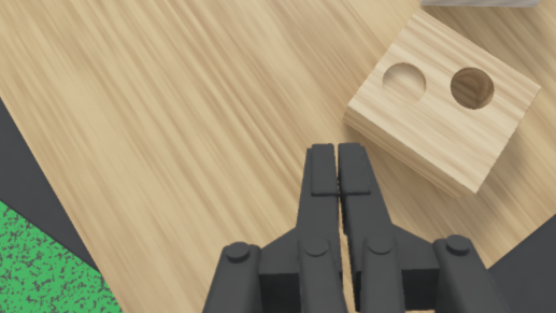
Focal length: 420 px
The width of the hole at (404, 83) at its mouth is 0.023 metres.
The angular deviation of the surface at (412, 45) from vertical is 90°.
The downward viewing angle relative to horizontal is 81°.
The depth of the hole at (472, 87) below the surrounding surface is 0.023 metres.
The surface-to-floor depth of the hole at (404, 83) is 0.004 metres.
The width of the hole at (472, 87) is 0.023 metres.
